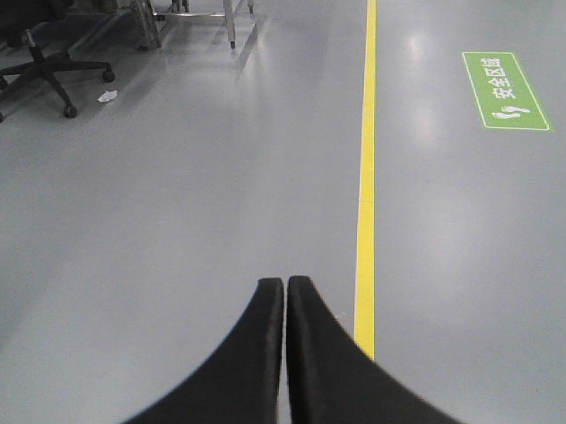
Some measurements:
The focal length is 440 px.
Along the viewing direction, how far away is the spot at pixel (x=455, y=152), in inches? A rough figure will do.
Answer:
70 in
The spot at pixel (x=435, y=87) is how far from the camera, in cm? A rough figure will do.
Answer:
218 cm
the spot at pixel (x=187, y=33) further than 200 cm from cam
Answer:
yes
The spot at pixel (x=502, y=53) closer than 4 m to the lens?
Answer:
yes
